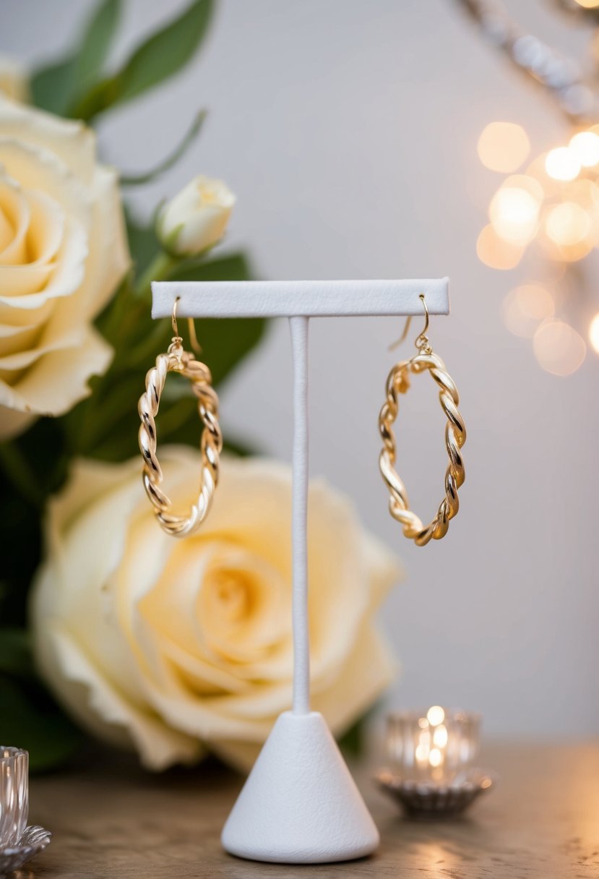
Bigger in real life: the t-bar top of stand at (300, 296) or the white jewelry stand at (301, 739)?
white jewelry stand

Before I do anything, I need to know how wide the cream rose at (202, 610) is. [meters]
0.096

What's the real length of the gold twisted hoop earring at (451, 439), longest dimension, in meters?
0.061

Next, the distance between the gold twisted hoop earring at (451, 439) and the t-bar top of stand at (300, 296). [meters]
0.051

From this vantage point, how far off is the glass votive holder at (433, 762), in meters?
0.403

What's the length of the vector from the glass votive holder at (433, 762) to the white jewelry stand at (301, 739), in meters?
0.076

farther from camera: the cream rose at (202, 610) or the white jewelry stand at (301, 739)?
cream rose

